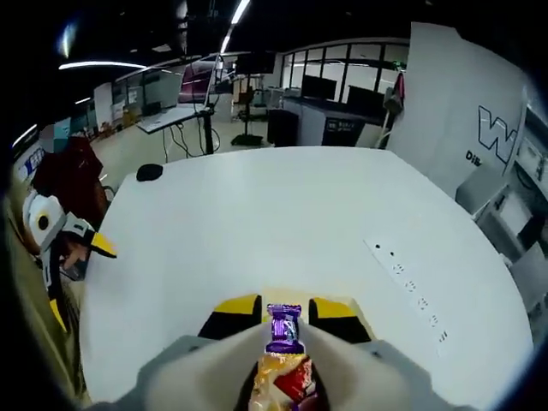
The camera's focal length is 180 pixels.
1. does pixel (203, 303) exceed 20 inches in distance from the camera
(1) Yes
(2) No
2
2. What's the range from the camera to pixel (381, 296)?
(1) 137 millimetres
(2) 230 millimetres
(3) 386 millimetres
2
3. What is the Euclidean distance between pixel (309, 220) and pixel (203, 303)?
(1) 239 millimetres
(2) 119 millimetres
1
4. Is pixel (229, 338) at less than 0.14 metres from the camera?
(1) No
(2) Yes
2
